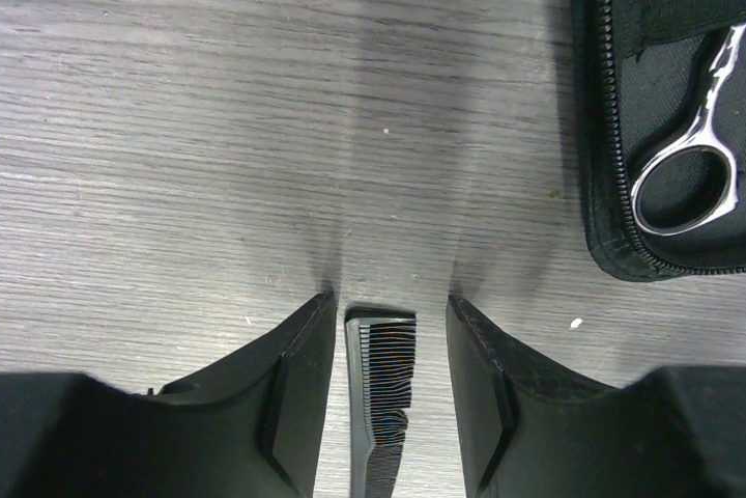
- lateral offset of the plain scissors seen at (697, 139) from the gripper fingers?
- That's 2.7 inches right.
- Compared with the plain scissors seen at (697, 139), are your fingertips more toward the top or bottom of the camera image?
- The fingertips are closer to the bottom edge than the plain scissors seen at (697, 139).
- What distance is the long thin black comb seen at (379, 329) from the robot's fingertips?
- My estimate: 0.4 inches.
